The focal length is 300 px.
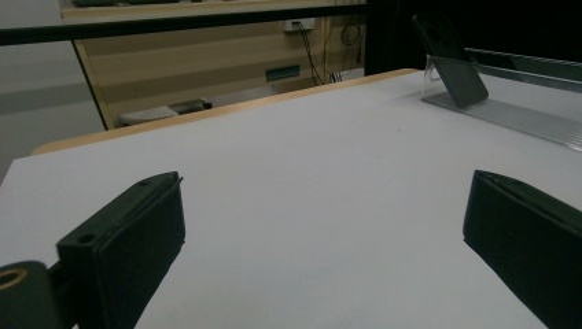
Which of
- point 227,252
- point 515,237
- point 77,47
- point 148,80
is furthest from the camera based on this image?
point 148,80

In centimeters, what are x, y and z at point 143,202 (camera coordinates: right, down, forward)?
(-3.6, 0.9, 7.2)

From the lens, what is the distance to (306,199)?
276 mm

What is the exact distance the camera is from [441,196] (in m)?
0.272

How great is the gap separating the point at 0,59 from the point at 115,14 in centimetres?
41.3

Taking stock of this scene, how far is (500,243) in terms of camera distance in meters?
0.079

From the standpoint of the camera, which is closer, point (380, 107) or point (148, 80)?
point (380, 107)

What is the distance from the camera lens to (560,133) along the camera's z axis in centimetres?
34.3

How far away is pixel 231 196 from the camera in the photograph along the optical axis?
285 mm

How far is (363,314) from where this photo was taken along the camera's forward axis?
177 millimetres

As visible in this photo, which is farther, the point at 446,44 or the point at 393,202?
the point at 446,44

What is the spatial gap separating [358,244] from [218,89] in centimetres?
143.8

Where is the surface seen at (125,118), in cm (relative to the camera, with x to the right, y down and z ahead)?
(-75.8, -21.0, 135.1)

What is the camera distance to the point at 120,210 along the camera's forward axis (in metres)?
0.068

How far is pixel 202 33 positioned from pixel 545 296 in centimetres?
151.1

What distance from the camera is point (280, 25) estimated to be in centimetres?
152.7

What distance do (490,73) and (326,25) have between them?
141.9 cm

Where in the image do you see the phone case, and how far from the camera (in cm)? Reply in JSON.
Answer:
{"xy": [449, 62], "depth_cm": 42.9}
